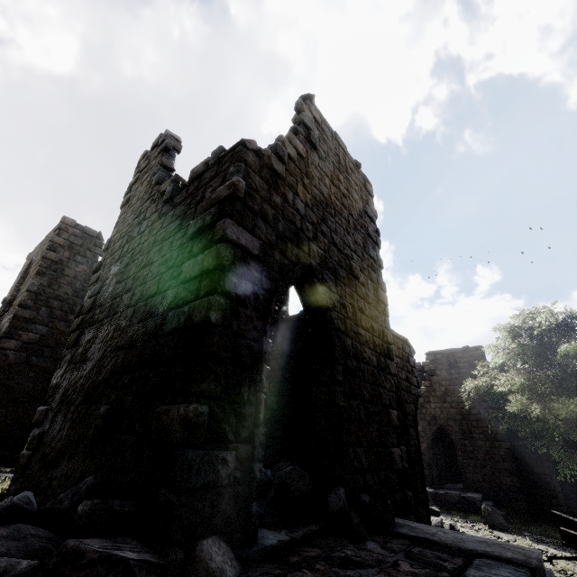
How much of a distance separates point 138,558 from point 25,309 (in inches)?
554

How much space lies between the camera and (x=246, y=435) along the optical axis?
137 inches

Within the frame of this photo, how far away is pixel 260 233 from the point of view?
15.5ft

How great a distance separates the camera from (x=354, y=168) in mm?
9758

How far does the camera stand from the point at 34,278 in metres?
12.6

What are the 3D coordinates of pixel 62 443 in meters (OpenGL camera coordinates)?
(-3.86, -2.64, -4.93)

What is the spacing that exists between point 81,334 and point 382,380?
7208 millimetres

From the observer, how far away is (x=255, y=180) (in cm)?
500

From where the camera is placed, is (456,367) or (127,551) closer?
(127,551)

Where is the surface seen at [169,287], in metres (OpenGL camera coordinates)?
(-1.89, 0.02, -4.60)

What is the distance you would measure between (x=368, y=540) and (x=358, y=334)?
3.68 m

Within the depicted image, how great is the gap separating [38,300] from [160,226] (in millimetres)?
10616

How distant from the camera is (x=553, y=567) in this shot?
822 centimetres

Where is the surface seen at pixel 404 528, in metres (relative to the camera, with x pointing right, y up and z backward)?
(1.69, -3.50, -4.20)

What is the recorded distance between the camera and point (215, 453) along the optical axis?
3070 millimetres

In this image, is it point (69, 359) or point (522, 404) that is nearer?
point (69, 359)

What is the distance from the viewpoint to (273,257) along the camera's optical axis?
15.9ft

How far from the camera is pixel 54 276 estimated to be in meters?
13.2

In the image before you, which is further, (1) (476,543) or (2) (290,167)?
(2) (290,167)

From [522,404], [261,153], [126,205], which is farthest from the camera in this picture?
[522,404]

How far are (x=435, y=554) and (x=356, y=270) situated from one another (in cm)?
530

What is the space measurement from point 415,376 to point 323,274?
9.01 meters

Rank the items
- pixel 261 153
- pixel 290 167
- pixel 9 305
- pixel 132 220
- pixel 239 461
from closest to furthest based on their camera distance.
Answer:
1. pixel 239 461
2. pixel 261 153
3. pixel 290 167
4. pixel 132 220
5. pixel 9 305
